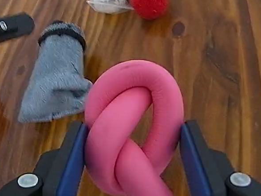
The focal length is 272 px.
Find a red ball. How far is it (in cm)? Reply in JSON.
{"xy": [149, 2], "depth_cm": 29.6}
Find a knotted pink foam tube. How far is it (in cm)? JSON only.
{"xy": [134, 120], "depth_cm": 11.7}
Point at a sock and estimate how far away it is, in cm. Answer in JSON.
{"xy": [56, 82], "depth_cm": 25.8}
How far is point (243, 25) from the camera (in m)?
0.275
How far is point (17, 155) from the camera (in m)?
0.271
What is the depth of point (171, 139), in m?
0.118
